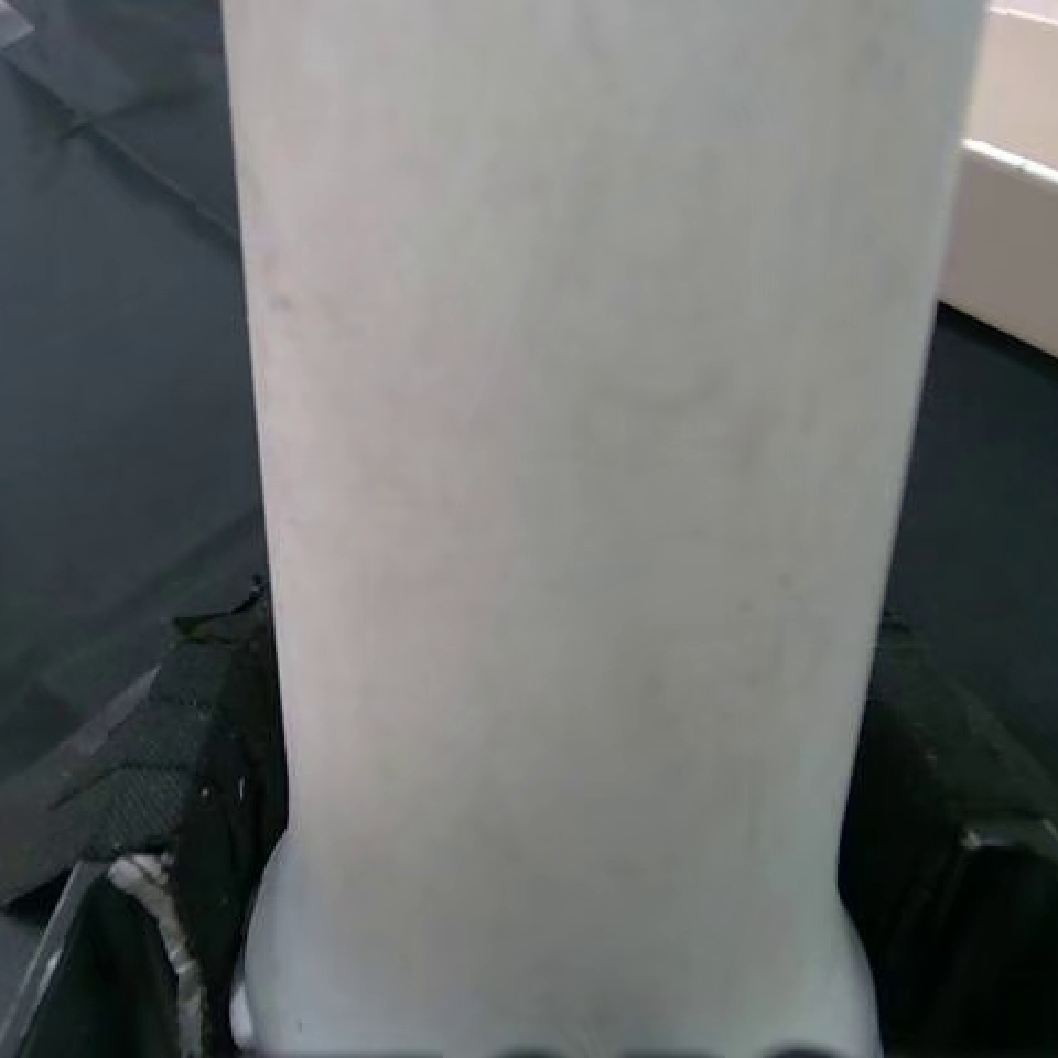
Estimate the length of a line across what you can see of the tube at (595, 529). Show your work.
True span ≈ 4.1 cm
Edge pixels: (267, 529), (893, 529)
Span in pixels = 893 - 267 = 626 px
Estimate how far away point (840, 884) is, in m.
0.07
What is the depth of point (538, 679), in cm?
5.4
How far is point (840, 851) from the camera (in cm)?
7.1
